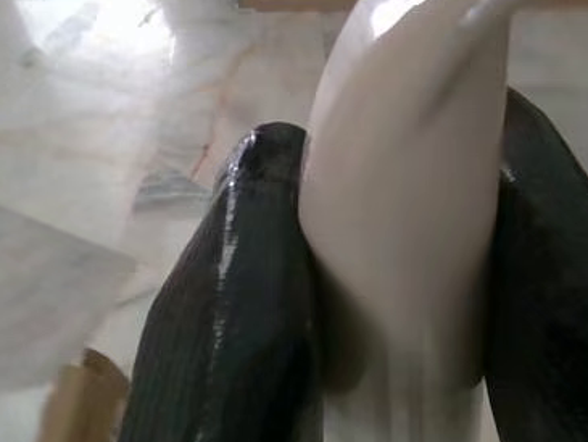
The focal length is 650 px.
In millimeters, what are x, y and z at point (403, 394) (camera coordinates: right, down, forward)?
(13, 20, 78)

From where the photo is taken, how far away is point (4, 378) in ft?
2.843

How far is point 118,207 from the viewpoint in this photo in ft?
3.331

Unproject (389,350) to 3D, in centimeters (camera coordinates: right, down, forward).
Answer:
(1.1, 1.4, 7.3)

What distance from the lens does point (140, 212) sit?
1006 millimetres

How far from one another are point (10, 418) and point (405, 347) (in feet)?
2.885

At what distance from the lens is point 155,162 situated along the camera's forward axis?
1071 mm

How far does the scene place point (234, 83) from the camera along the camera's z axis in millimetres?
1181

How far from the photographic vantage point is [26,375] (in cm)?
86.5

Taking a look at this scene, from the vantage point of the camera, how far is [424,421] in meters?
0.083

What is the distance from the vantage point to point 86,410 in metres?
0.714

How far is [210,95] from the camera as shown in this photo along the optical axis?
1164mm

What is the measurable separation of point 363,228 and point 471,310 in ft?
0.055

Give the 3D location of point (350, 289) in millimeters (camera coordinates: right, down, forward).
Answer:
(6, 7, 67)
